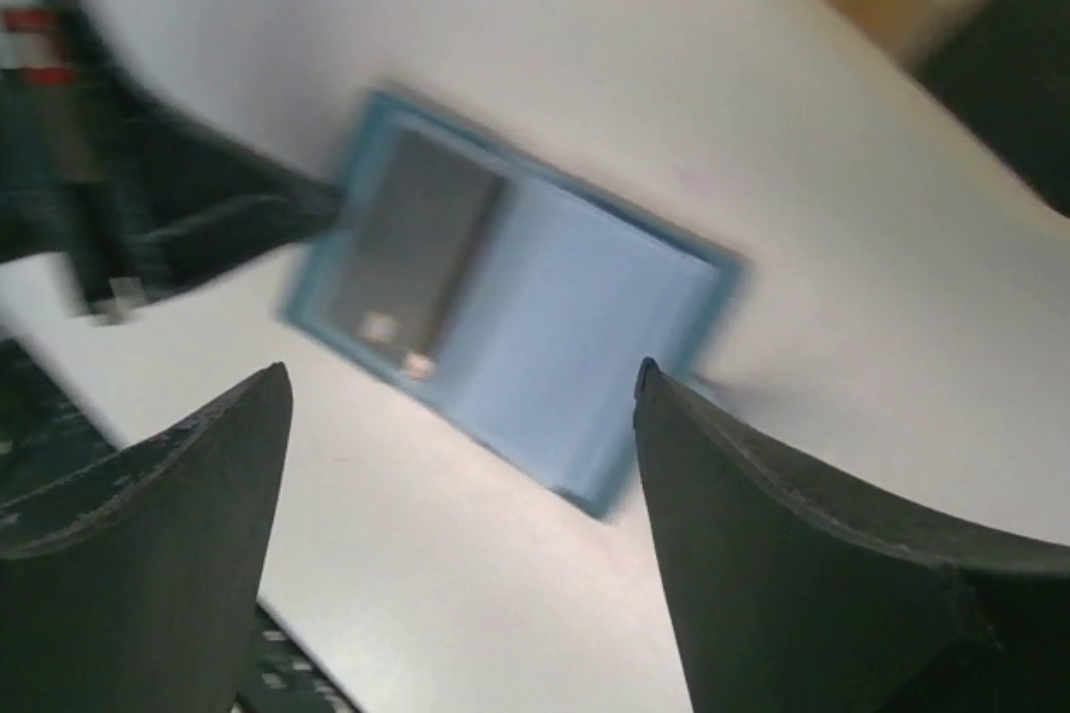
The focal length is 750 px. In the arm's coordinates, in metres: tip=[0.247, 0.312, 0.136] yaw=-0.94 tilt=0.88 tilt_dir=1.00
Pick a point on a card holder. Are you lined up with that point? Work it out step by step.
Card holder: at (594, 333)
Going straight down, the gripper lands at: (606, 317)
Offset right in the picture ≈ -0.004 m
Offset up in the picture ≈ -0.006 m
Picture right, in the arm's axes = (cos(yaw), sin(yaw)) = (cos(-0.94), sin(-0.94)) = (0.590, -0.808)
Picture up, in the arm's axes = (-sin(yaw), cos(yaw)) = (0.808, 0.590)
Move = offset right × picture right + offset up × picture up = -0.004 × (0.590, -0.808) + (-0.006) × (0.808, 0.590) = (-0.007, 0.000) m
New position = tip + move = (0.247, 0.312) + (-0.007, 0.000) = (0.240, 0.312) m
Distance to move = √((-0.007)² + 0.000²) = 0.007 m
Lined up (within 0.02 m)? 0.007 < 0.02, so yes
